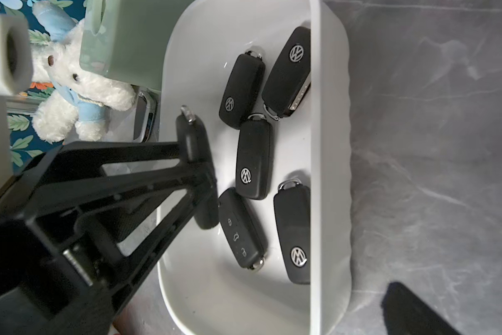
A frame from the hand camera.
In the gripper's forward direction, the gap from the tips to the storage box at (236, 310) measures 8 cm.
